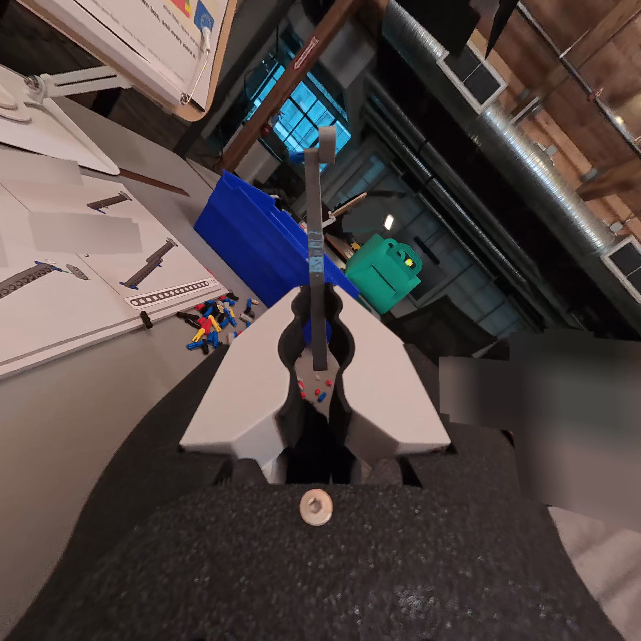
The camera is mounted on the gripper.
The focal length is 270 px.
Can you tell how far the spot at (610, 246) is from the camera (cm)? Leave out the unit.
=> 292.1
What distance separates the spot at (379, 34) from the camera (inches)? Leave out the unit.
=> 163.8
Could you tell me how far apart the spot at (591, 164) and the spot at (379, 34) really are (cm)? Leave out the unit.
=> 359.1
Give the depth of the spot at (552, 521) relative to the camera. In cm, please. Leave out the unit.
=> 5.2
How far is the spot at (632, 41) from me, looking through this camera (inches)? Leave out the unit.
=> 84.8
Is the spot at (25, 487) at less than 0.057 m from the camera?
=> No.
